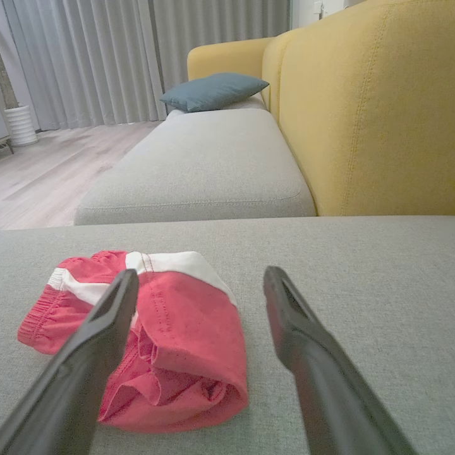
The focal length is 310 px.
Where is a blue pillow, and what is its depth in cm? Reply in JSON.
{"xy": [211, 92], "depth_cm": 161.8}
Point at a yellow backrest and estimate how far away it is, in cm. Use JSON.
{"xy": [413, 84], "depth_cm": 45.7}
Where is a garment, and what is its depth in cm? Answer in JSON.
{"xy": [177, 381], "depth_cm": 20.2}
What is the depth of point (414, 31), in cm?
43.2
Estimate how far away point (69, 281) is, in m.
0.280
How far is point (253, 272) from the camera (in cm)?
35.7
